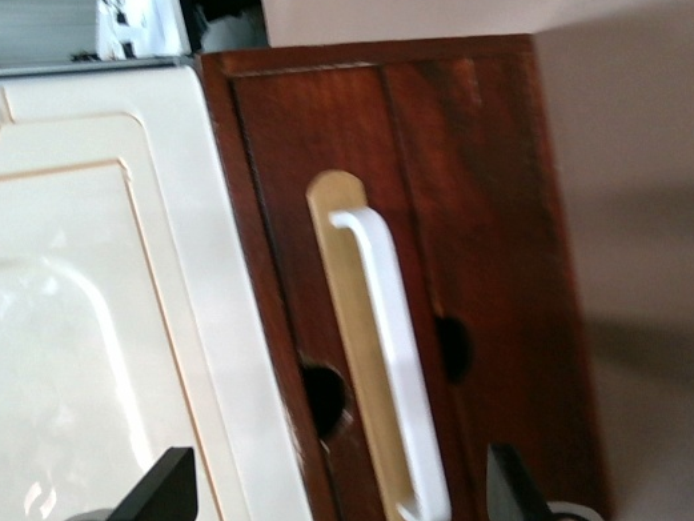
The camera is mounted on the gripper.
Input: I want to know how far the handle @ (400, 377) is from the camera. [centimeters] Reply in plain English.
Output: The depth at the handle @ (400, 377) is 24.3 centimeters.
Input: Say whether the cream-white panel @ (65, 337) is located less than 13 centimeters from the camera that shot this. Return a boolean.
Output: false
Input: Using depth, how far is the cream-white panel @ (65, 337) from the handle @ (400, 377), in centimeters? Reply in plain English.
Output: Measured point to point, the cream-white panel @ (65, 337) and the handle @ (400, 377) are 14.4 centimeters apart.
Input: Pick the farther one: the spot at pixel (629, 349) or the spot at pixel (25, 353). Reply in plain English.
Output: Of the spot at pixel (629, 349) and the spot at pixel (25, 353), the one with the larger depth is the spot at pixel (629, 349).
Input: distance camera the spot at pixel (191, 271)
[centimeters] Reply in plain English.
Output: The camera sees the spot at pixel (191, 271) at a depth of 23.4 centimeters.
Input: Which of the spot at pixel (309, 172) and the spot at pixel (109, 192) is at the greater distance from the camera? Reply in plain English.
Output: Of the spot at pixel (309, 172) and the spot at pixel (109, 192), the one sitting further away is the spot at pixel (309, 172).
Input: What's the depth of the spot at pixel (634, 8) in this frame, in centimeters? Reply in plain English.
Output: The depth of the spot at pixel (634, 8) is 25.3 centimeters.
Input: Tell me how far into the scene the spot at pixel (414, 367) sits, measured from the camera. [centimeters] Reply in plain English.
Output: As far as I can tell, the spot at pixel (414, 367) is 24.6 centimeters from the camera.
